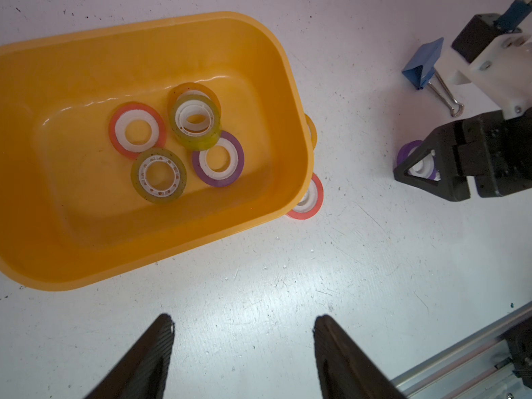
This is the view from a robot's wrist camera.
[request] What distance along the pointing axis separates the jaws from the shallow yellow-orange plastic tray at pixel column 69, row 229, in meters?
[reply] 0.117 meters
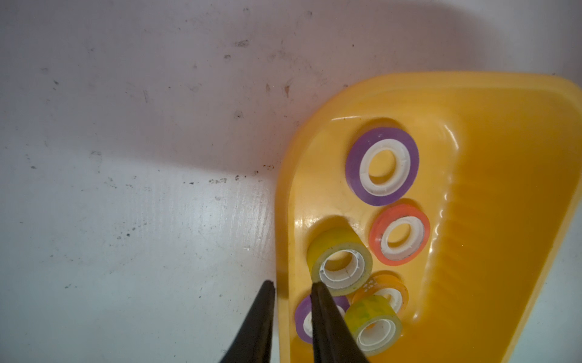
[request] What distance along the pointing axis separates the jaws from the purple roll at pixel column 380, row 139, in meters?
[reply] 0.072 meters
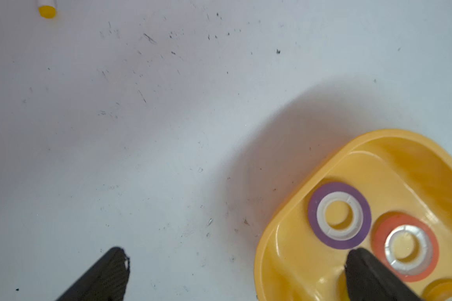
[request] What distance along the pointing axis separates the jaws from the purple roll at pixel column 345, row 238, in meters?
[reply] 0.101 meters
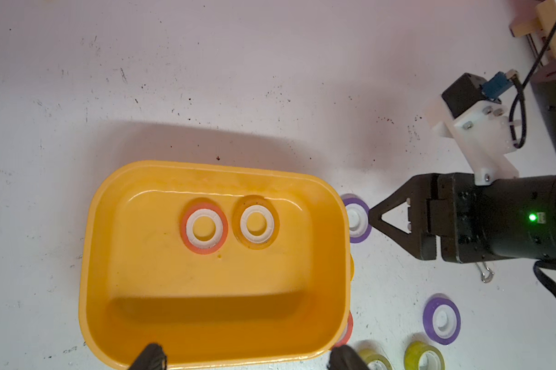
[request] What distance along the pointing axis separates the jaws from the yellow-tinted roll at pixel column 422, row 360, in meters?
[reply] 0.186 meters
